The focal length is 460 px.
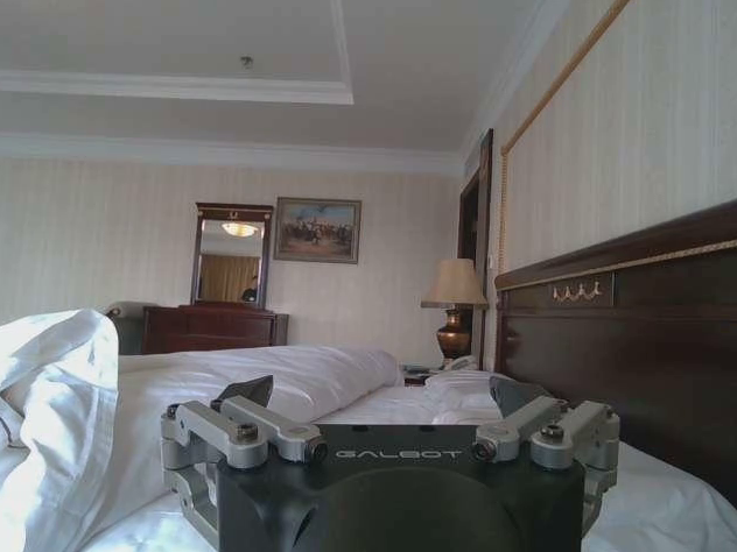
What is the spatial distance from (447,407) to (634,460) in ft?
2.609

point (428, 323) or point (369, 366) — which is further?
point (428, 323)

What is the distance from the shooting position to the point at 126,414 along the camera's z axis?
860 millimetres

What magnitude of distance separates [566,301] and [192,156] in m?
3.834

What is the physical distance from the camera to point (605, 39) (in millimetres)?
1533

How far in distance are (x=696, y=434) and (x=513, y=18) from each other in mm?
2169

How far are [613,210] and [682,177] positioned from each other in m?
0.318

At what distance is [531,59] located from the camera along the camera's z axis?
7.705 feet

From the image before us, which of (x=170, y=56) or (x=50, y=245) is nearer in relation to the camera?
(x=170, y=56)

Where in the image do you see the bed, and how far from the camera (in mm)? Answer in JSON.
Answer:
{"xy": [344, 370], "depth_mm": 1695}

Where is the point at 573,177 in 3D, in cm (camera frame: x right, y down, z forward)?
(76.6, -36.9, 171.9)

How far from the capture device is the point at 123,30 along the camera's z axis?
109.64 inches

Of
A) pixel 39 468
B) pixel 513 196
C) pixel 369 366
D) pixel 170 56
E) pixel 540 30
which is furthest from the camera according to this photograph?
pixel 170 56

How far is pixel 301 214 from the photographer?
4275 millimetres

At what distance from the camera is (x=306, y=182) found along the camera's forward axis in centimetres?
430.5

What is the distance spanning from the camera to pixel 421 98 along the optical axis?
3267mm

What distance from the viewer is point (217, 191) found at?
14.172 feet

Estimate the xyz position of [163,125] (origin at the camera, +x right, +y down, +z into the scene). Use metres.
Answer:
(-1.788, -1.321, 3.959)
